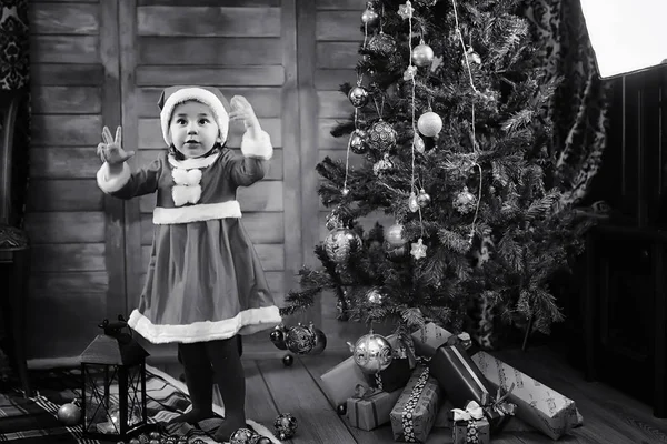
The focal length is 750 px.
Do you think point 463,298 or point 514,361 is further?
point 514,361

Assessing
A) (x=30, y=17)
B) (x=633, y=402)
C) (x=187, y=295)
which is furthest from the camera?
(x=30, y=17)

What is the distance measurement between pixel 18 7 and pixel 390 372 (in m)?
1.98

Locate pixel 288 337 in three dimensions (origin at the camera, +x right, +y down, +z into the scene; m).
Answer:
(-0.15, 0.38, 2.46)

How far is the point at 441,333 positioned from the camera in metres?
2.57

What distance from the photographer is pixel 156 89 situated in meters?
3.03

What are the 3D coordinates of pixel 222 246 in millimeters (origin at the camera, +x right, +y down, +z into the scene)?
(-310, 70, 2098)

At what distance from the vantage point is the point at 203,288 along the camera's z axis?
6.72ft

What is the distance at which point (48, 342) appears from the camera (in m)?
3.03

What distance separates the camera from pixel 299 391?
2627 millimetres

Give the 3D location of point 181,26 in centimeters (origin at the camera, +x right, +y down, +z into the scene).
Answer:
(-61, -79, 302)

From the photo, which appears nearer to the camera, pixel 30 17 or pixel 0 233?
pixel 0 233

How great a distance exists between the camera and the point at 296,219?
10.3 feet

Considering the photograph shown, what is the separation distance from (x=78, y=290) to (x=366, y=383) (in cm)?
133

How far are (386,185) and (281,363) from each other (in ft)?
3.68

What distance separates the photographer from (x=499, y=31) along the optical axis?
2.23 meters

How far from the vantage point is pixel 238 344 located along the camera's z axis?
2.41 meters

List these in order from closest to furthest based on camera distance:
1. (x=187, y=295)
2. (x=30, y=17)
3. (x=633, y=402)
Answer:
(x=187, y=295)
(x=633, y=402)
(x=30, y=17)

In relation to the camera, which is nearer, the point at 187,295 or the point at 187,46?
the point at 187,295

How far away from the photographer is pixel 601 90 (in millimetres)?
2938

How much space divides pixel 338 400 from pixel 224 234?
683mm

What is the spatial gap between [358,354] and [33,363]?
5.02 ft

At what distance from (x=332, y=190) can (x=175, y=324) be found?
2.20 feet
